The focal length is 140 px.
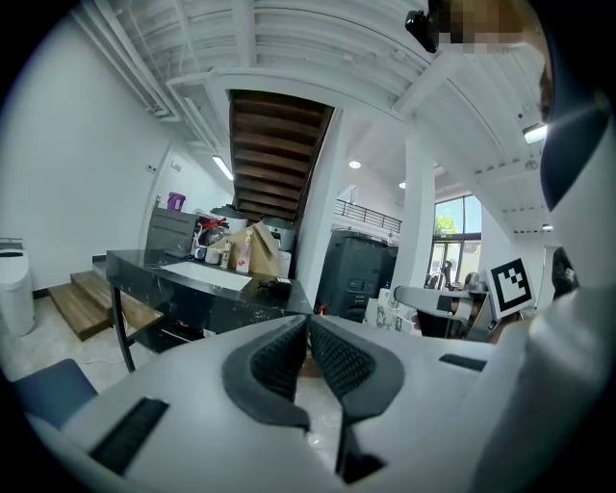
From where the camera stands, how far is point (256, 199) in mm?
2631

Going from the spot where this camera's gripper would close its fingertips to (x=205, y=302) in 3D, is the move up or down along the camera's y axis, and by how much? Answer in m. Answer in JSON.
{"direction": "down", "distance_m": 0.140}

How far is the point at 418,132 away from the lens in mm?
1200

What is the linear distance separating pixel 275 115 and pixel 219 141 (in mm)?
1372

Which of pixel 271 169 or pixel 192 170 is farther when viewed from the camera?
pixel 192 170

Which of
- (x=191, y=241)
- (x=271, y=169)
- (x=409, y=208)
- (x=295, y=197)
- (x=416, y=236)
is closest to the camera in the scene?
(x=191, y=241)

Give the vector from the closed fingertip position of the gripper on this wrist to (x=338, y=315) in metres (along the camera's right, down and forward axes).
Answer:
(0.269, 0.586, 1.158)

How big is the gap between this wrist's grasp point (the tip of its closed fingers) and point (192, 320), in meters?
0.57

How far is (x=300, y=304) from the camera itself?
55.7cm

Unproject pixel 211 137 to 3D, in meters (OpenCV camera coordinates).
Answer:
(-1.708, -1.930, 1.908)

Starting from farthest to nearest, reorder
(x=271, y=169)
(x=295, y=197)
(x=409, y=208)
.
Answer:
(x=295, y=197) → (x=271, y=169) → (x=409, y=208)

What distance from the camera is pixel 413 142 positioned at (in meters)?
1.28

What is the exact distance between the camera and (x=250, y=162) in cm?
204.3

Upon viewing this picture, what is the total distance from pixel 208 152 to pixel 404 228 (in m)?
3.77

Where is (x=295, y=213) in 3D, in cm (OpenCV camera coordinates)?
(-26.0, -69.3, 293.9)

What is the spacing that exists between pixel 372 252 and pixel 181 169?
144.81 inches

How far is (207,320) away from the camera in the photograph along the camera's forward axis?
0.42 metres

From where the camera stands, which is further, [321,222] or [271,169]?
[271,169]

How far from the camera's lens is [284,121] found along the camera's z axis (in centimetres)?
156.2

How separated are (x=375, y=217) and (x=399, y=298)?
453.9cm

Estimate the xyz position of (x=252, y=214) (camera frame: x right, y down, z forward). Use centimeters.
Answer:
(-115.9, -67.8, 286.5)

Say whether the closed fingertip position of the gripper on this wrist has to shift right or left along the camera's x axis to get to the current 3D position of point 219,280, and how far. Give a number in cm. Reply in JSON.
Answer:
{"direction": "left", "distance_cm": 40.6}

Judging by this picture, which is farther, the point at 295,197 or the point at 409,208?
the point at 295,197

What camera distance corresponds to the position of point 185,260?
725mm

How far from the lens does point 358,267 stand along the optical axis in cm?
131.9

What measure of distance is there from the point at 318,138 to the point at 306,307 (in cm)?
202.9

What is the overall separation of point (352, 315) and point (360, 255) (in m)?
0.59
